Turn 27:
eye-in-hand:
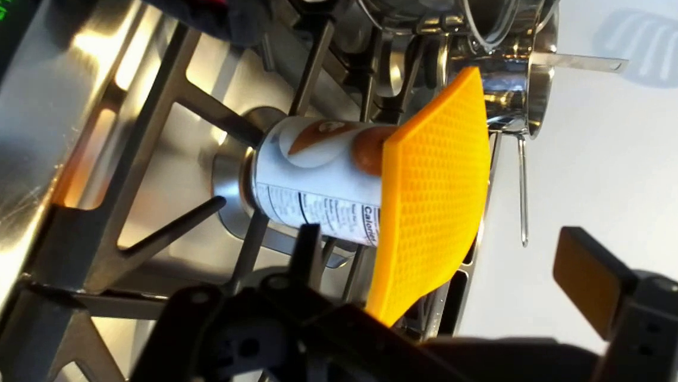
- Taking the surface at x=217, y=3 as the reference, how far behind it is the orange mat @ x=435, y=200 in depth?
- about 0.063 m
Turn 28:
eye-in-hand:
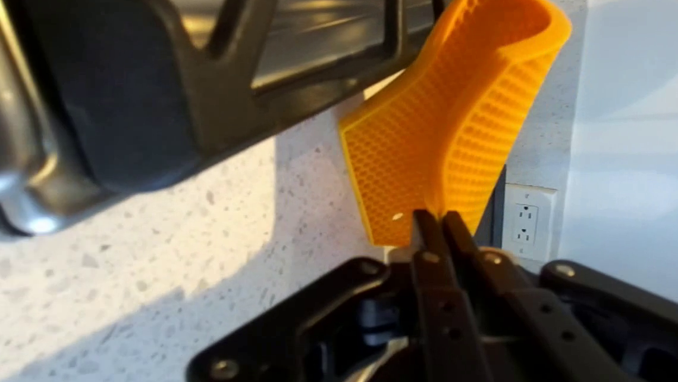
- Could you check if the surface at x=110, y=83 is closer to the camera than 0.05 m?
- nope
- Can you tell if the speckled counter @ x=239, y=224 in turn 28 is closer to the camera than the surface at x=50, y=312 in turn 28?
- nope
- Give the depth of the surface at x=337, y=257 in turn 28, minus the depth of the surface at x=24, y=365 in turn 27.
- 0.058 m
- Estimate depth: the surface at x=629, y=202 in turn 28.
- about 0.594 m
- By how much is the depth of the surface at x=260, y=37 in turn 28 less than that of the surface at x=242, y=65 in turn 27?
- 0.226 m
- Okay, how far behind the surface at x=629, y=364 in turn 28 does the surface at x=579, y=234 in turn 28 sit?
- about 0.530 m
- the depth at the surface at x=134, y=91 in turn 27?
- about 0.214 m
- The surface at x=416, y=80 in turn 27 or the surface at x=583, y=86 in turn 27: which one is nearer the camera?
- the surface at x=416, y=80 in turn 27
